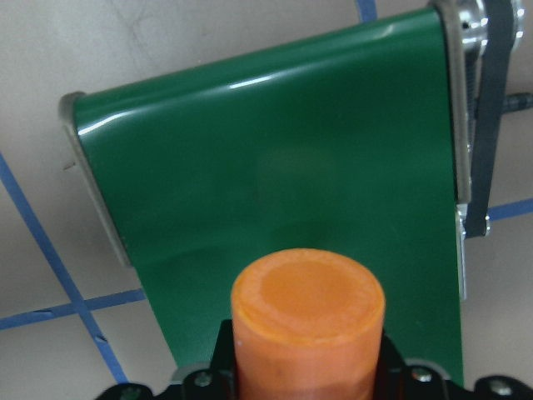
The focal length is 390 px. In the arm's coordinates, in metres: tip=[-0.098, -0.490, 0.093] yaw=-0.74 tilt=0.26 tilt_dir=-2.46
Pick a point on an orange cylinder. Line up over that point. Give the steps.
Orange cylinder: pixel (308, 306)
Spot straight below the gripper: (296, 299)
Error right in the image ≈ 0.002 m
Error up in the image ≈ 0.033 m
Image right, in the arm's axes = (cos(yaw), sin(yaw)) = (cos(-0.74), sin(-0.74)) = (0.738, -0.674)
Image up, in the arm's axes = (-sin(yaw), cos(yaw)) = (0.674, 0.738)
Move = error right * image right + error up * image up = 0.002 * (0.738, -0.674) + 0.033 * (0.674, 0.738) = (0.024, 0.023) m
Goal = tip + move = (-0.098, -0.490) + (0.024, 0.023) = (-0.074, -0.467) m
Length of the move = sqrt(0.024^2 + 0.023^2) = 0.033 m
Already lined up (within 0.02 m)? 0.033 >= 0.02, so no
